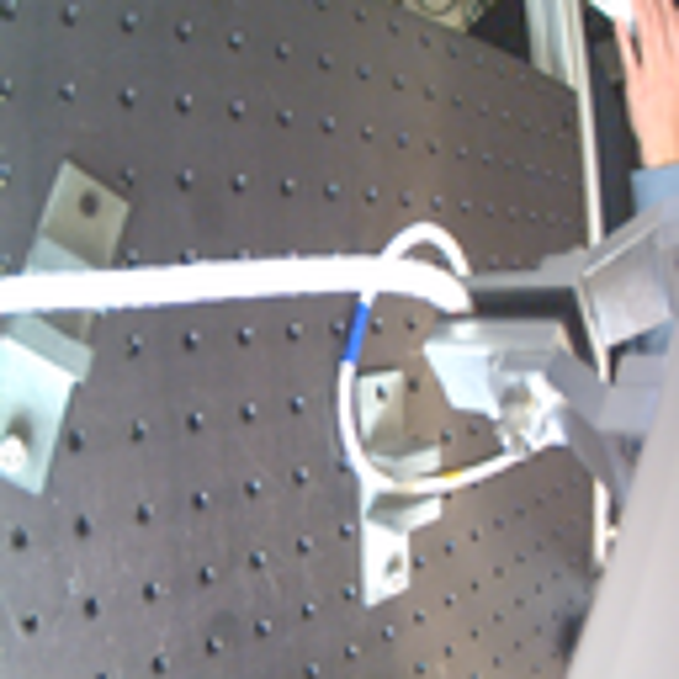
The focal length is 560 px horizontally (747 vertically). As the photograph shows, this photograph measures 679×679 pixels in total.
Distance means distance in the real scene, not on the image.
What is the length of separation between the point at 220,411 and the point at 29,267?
3.57 inches

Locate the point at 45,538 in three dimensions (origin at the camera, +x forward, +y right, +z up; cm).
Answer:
(18.8, -10.8, -5.4)

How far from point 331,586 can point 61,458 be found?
13.8 centimetres

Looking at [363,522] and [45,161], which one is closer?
[45,161]

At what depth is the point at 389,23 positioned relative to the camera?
29.3 cm

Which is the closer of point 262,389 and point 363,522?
point 262,389

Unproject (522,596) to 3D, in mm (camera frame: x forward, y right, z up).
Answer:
(373, 133, -135)

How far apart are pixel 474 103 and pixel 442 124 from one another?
36 millimetres

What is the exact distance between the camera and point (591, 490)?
1.421ft

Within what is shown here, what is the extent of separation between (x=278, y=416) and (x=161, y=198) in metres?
0.088

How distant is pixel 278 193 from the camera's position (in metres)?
0.250

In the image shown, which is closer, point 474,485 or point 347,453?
point 347,453

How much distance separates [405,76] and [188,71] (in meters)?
0.130

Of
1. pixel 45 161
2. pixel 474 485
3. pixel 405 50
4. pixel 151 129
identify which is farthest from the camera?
pixel 474 485

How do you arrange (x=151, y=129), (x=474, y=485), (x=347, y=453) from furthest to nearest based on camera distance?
(x=474, y=485)
(x=347, y=453)
(x=151, y=129)

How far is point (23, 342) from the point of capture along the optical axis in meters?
0.162

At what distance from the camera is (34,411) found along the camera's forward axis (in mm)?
185

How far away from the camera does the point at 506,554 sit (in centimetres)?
35.9

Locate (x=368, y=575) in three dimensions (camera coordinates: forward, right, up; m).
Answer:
(0.279, 0.017, -0.089)

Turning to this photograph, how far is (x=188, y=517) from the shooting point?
0.224m

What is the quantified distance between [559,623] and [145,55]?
1.349 feet

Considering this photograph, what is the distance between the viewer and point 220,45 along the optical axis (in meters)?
0.231

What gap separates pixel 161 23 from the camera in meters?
0.214
